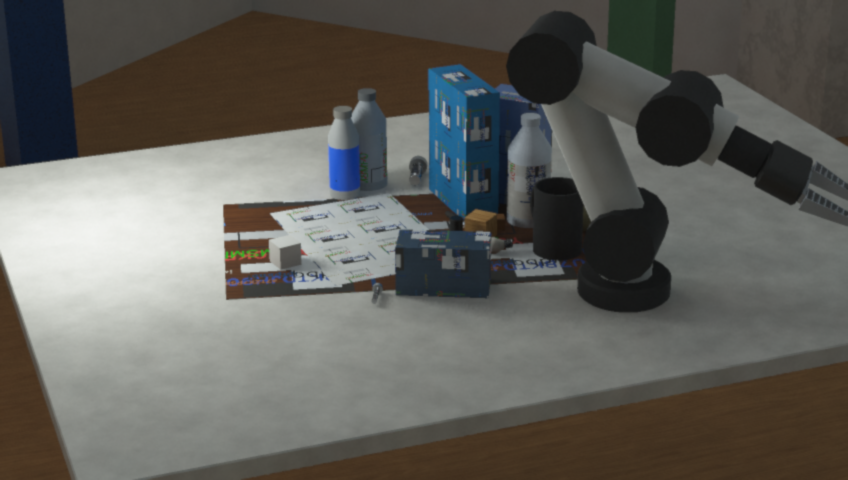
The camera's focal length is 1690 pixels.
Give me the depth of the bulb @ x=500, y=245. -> Around 259 cm.
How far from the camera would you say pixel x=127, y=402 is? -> Around 218 cm.
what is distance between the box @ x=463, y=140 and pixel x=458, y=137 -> Around 2 cm.
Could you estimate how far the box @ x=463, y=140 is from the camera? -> Around 266 cm.
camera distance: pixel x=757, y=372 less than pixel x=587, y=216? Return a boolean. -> True
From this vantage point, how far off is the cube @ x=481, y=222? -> Around 262 cm.
